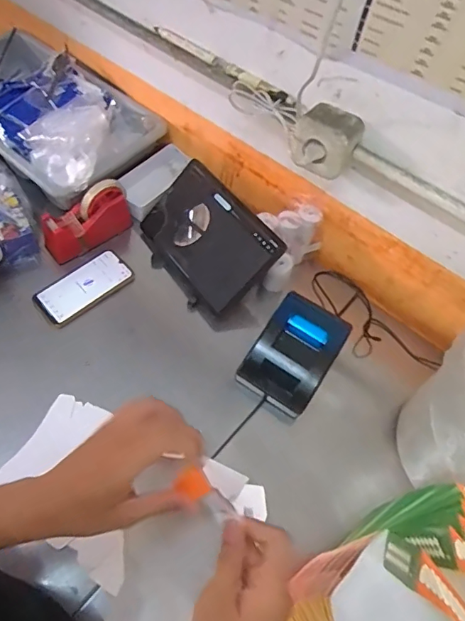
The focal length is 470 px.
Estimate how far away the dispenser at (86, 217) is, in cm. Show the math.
Edges: (44, 244), (126, 199)
Physical span parallel to the image plane ≈ 17.3 cm
Span in the image = sqrt((126 - 44)^2 + (244 - 199)^2) = 94 px
Distance from the camera = focal length * physical span / span in the image = 470 * 17.3 / 94 = 86.5 cm
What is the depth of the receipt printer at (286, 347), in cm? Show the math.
Edges: (324, 308), (266, 401)
Physical span parallel to the image plane ≈ 16.8 cm
Span in the image = sqrt((324 - 266)^2 + (401 - 308)^2) = 110 px
Distance from the camera = focal length * physical span / span in the image = 470 * 16.8 / 110 = 71.8 cm
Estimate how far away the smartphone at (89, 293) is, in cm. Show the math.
Edges: (44, 313), (124, 262)
Physical span parallel to the image plane ≈ 16.9 cm
Span in the image = sqrt((124 - 44)^2 + (313 - 262)^2) = 95 px
Distance from the camera = focal length * physical span / span in the image = 470 * 16.9 / 95 = 83.6 cm
